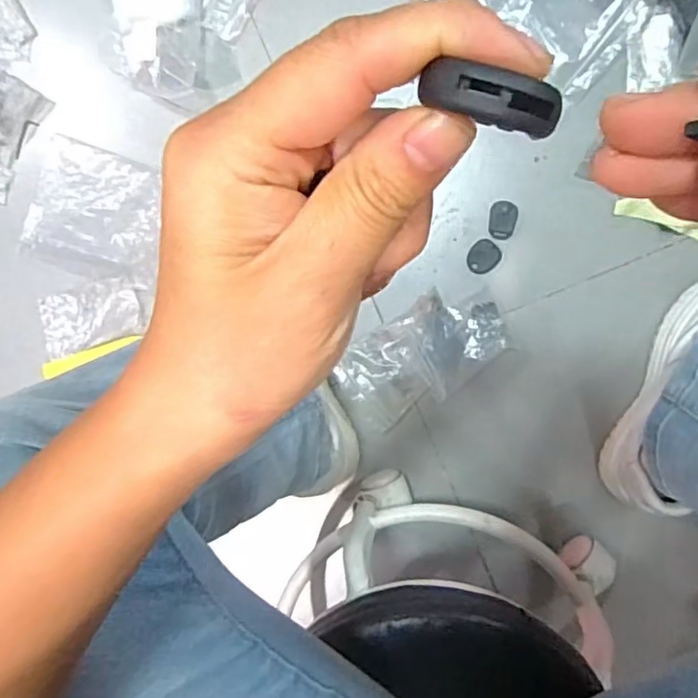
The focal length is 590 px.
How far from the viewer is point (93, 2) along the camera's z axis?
2.195 feet

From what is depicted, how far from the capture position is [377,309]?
64.7 cm

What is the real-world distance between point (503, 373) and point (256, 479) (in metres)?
0.32

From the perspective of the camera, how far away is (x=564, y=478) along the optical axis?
0.64 metres

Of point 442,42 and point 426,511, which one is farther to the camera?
point 426,511

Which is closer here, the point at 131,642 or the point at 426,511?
the point at 131,642

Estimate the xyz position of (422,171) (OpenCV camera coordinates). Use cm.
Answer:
(1.7, -3.9, 12.6)

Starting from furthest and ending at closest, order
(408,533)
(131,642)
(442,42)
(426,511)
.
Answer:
(408,533)
(426,511)
(131,642)
(442,42)

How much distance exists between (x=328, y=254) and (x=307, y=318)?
15mm

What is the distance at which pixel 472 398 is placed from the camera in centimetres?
64.5

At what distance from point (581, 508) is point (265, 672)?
1.444 feet

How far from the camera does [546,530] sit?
643mm

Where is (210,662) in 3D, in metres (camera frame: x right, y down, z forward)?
(-0.065, 0.150, 0.297)

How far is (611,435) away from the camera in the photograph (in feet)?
2.04

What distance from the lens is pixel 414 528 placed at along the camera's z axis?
2.220 feet

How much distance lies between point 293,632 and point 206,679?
0.258ft

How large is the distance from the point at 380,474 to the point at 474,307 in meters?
0.21

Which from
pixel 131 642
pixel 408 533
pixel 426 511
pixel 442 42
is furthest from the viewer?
pixel 408 533

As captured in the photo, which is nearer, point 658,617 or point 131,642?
point 131,642

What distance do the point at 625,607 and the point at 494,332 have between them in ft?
1.10

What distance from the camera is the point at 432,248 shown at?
2.079 feet

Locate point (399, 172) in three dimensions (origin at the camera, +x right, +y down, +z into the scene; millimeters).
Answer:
(12, -38, 125)

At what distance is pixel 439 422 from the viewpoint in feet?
2.15
